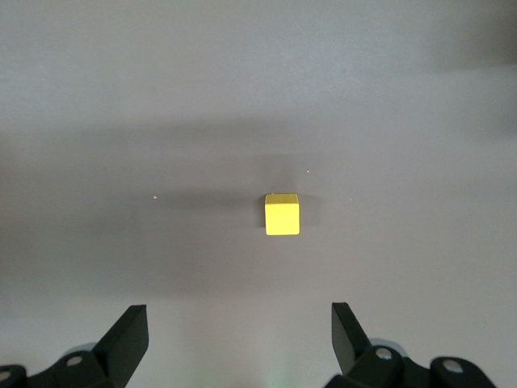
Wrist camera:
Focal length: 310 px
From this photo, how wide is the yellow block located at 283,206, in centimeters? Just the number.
4.9
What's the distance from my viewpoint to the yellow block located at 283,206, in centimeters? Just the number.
45.1
